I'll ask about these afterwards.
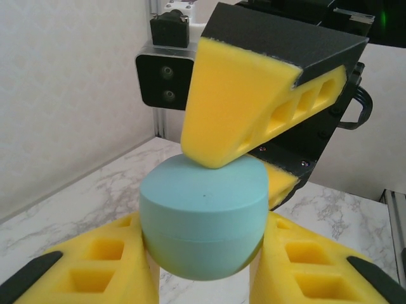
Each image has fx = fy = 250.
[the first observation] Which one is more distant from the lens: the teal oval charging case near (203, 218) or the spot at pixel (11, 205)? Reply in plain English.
the spot at pixel (11, 205)
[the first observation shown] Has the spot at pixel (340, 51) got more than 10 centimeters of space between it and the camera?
No.
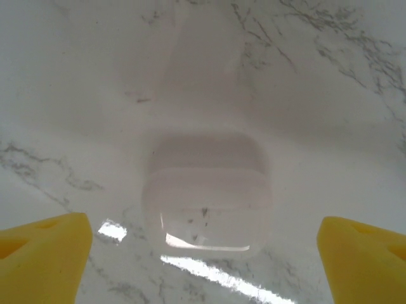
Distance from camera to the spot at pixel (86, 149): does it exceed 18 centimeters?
No.
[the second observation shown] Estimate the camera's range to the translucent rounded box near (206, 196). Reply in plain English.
Somewhere near 11.3 centimeters.
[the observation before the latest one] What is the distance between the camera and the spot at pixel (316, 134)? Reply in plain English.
13.9 centimeters, roughly.
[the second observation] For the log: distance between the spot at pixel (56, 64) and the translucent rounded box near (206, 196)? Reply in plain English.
Around 9.4 centimeters.
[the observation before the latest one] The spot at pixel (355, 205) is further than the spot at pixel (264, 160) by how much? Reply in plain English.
Roughly 44.9 centimeters farther from the camera.
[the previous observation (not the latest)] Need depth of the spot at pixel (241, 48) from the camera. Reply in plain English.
Roughly 7.4 centimeters.
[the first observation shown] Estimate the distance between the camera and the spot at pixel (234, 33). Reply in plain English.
Somewhere near 8.1 centimeters.
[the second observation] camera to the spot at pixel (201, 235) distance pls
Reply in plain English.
It's 11.3 centimeters away.
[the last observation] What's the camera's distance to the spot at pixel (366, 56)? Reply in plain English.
The camera is 11.2 centimeters from the spot at pixel (366, 56).
